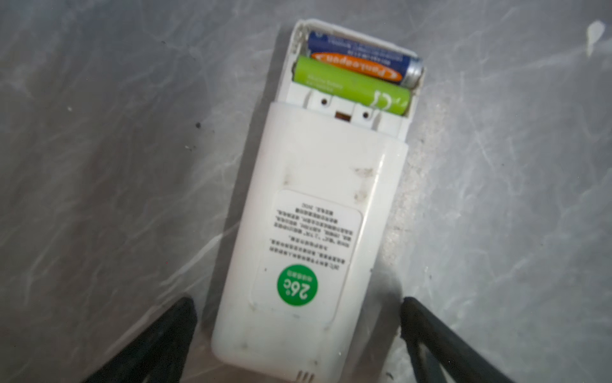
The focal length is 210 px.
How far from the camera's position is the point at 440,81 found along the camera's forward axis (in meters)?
0.092

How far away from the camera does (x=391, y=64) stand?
7.9 centimetres

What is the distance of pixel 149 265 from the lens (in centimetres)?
9.6

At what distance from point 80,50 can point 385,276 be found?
0.161 m

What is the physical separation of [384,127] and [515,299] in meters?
0.099

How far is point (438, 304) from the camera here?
9.8cm

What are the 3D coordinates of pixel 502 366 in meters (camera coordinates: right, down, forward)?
(0.096, 0.078, 0.100)

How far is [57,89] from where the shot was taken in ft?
0.300

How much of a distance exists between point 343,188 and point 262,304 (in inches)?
2.00

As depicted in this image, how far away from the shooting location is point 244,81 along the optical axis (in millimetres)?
91

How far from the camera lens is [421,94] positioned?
92 mm

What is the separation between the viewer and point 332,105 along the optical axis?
0.078 m

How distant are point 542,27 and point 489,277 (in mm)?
103

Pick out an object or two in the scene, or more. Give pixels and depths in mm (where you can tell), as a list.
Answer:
- orange band (357, 62)
- white remote control (311, 238): 78 mm

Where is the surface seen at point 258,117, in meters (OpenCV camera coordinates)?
(-0.017, -0.028, 0.092)
